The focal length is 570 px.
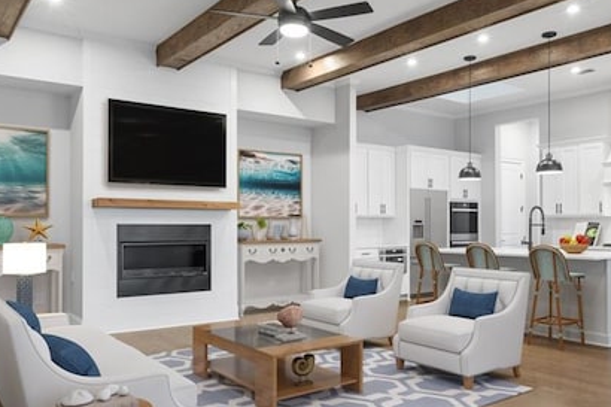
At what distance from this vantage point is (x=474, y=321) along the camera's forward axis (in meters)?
4.13

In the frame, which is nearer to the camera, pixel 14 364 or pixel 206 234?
pixel 14 364

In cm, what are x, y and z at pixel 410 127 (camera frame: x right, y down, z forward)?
(178, -127, 957)

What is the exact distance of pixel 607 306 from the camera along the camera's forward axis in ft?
17.3

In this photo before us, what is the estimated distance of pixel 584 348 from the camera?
523 cm

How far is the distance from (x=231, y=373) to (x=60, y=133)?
388 cm

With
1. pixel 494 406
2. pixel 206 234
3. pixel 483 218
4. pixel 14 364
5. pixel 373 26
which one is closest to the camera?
pixel 14 364

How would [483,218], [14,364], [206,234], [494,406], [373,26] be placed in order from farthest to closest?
[483,218] > [206,234] > [373,26] > [494,406] > [14,364]

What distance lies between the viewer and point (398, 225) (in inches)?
348

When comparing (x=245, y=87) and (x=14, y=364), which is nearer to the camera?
(x=14, y=364)

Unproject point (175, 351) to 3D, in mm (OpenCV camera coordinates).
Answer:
(-1191, 1359, 5265)

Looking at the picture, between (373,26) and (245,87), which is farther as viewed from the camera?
(245,87)

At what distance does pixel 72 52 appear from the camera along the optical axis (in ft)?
20.0

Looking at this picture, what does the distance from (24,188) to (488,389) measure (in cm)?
511

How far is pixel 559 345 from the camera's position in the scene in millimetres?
5325

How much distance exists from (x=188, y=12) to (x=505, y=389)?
4.33m

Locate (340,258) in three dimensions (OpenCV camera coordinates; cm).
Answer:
(49, 76, 778)

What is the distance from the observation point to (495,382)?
4.12m

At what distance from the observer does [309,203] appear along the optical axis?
8.42m

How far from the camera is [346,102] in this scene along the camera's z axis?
26.0ft

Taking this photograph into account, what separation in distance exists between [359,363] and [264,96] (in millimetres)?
4483

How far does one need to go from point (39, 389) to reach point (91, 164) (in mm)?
4135

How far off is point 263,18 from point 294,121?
3.72 m
